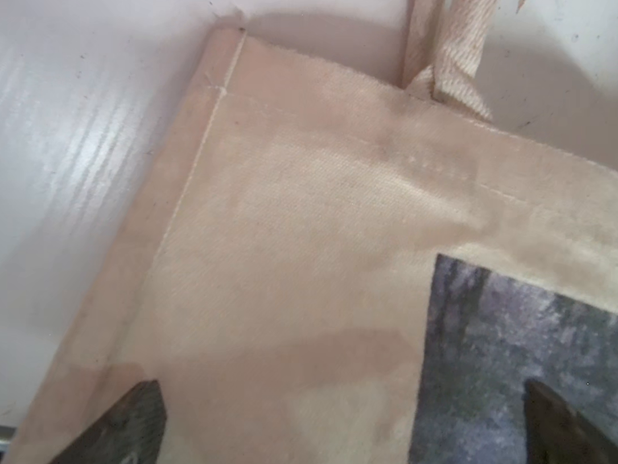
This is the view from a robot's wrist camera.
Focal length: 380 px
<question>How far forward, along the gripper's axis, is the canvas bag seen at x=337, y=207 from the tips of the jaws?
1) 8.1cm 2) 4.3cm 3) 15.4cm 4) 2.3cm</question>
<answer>2) 4.3cm</answer>
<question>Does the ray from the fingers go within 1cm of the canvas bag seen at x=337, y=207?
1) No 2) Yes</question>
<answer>1) No</answer>
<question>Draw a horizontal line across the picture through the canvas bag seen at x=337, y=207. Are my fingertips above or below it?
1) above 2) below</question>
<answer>2) below</answer>
